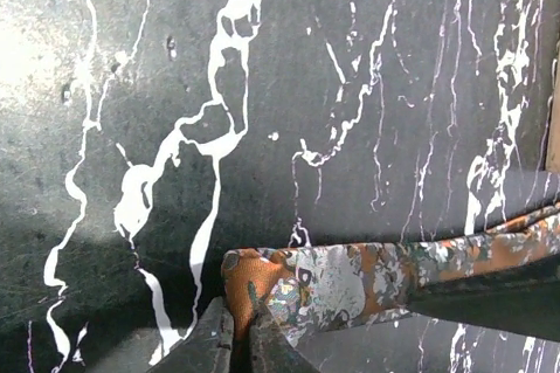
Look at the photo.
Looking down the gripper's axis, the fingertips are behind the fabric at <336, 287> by 2.4 centimetres.
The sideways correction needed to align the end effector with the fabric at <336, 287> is 3.3 centimetres to the right.
